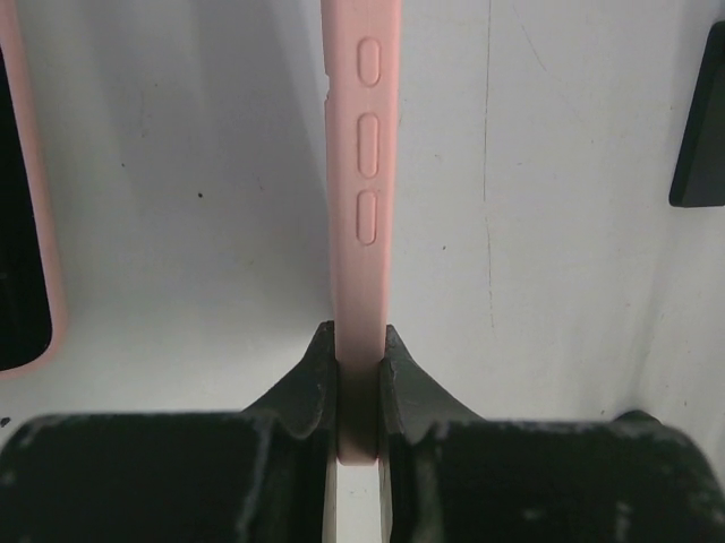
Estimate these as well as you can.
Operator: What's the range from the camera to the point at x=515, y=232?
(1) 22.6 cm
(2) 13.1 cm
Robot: 1
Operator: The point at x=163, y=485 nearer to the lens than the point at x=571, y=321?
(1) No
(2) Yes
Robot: 2
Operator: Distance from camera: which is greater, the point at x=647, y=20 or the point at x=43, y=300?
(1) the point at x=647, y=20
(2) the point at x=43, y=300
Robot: 1
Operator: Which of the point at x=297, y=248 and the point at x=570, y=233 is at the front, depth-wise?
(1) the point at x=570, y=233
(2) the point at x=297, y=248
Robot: 2
